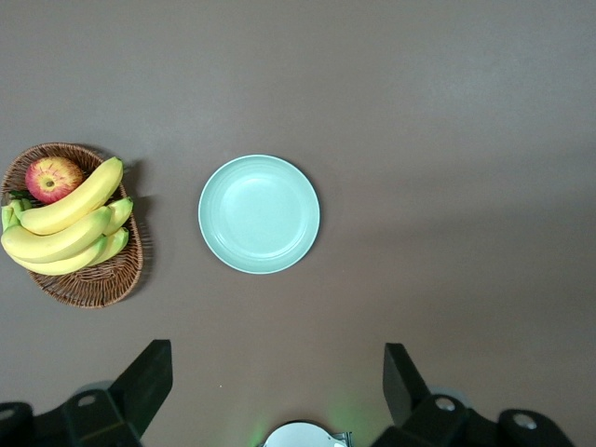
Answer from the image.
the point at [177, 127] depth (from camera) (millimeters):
581
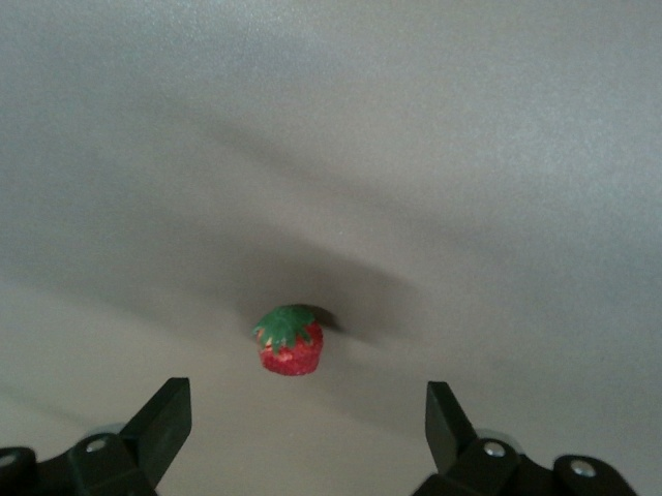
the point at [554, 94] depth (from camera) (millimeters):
152
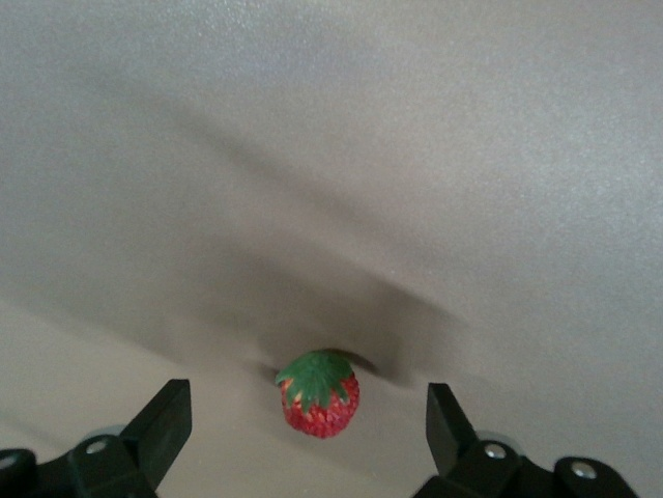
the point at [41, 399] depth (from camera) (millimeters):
195
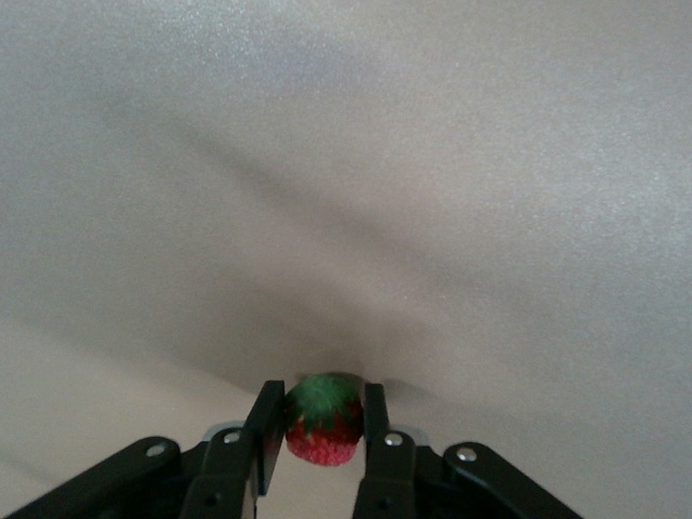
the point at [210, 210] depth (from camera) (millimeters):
152
